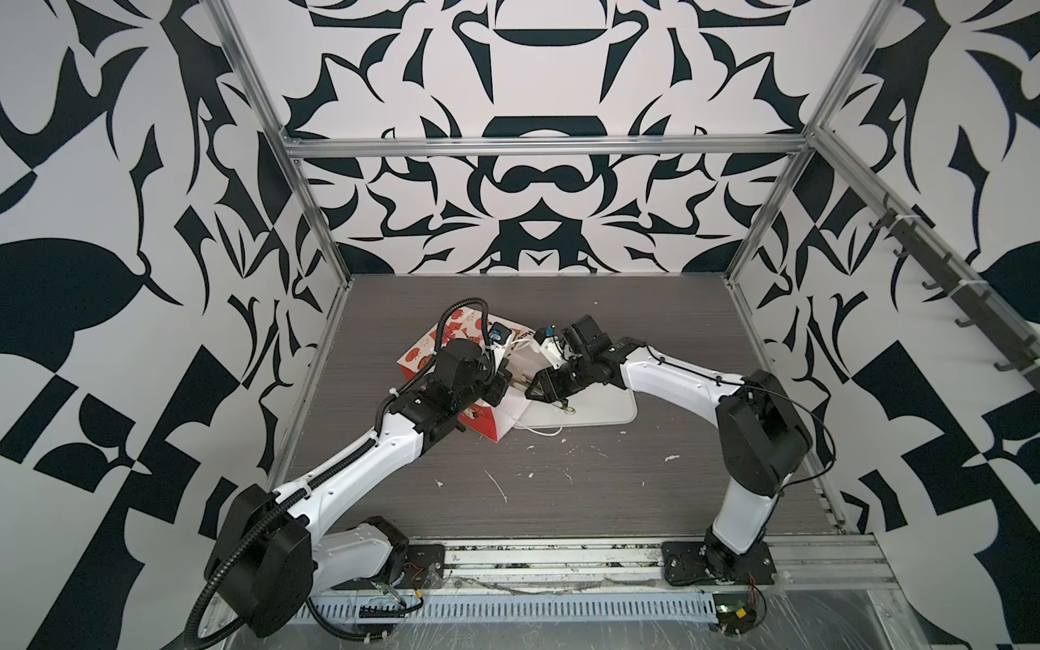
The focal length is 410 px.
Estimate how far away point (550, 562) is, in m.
0.764
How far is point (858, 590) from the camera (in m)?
0.730
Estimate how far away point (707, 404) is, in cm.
52.9
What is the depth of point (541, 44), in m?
0.812
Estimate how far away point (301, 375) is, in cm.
106.9
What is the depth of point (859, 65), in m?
0.812
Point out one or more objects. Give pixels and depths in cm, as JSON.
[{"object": "small circuit board", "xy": [733, 610], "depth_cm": 71.8}, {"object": "aluminium cage frame", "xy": [803, 143], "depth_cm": 93.7}, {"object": "white slotted cable duct", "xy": [330, 610], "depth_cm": 71.2}]
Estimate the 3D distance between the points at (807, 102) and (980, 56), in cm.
30.0
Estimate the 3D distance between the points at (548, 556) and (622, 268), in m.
0.825
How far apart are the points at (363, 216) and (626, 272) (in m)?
0.785
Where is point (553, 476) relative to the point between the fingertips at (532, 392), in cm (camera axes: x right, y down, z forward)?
4.3, 17.3, -1.8
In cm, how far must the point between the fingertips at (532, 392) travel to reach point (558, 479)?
18.6
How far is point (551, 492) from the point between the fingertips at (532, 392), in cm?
20.5
